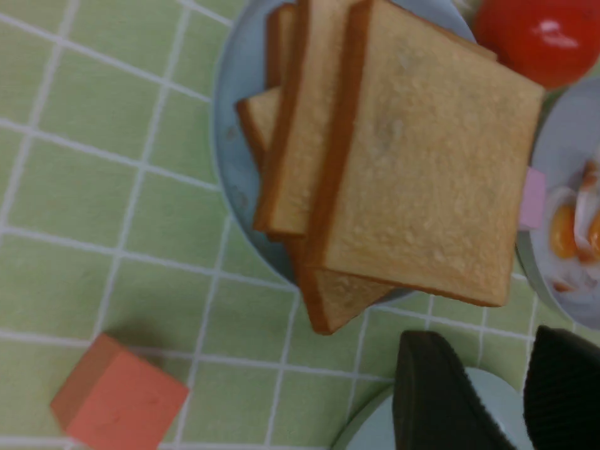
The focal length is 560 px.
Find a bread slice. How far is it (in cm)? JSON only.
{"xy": [414, 217], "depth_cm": 25.2}
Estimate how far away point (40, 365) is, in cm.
23.5
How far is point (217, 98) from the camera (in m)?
0.261
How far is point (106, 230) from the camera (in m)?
0.251
